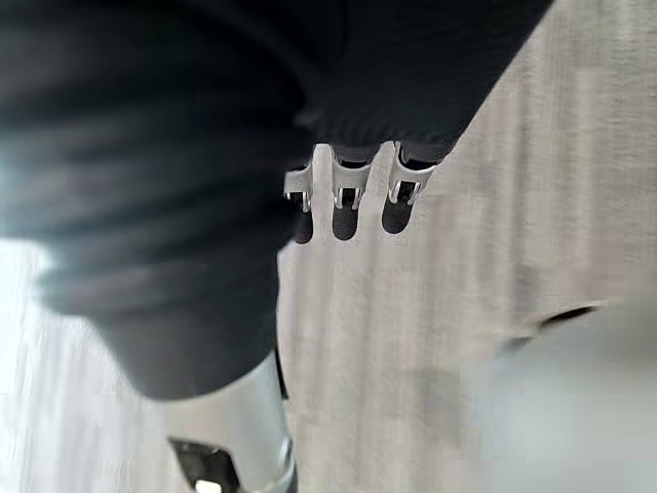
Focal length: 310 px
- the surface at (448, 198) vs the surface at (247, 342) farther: the surface at (448, 198)
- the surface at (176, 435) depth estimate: 6.4 cm
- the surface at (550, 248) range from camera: 44.4 cm
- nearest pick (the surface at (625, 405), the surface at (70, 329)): the surface at (625, 405)
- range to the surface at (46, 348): 118.9 cm
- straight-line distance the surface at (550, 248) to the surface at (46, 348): 161.2 cm
